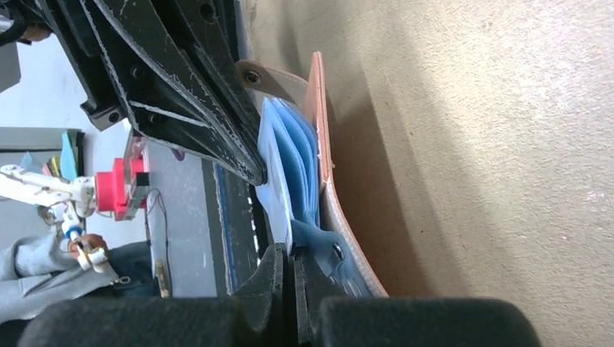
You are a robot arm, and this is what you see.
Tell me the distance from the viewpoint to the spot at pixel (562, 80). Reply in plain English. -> The spot at pixel (562, 80) sits 105 millimeters from the camera.
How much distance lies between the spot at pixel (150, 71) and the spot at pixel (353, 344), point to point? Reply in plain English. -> The distance from the spot at pixel (150, 71) to the spot at pixel (353, 344) is 184 millimeters.
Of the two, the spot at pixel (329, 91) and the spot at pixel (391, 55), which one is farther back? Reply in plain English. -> When the spot at pixel (329, 91) and the spot at pixel (391, 55) are compared by camera distance, the farther is the spot at pixel (329, 91).
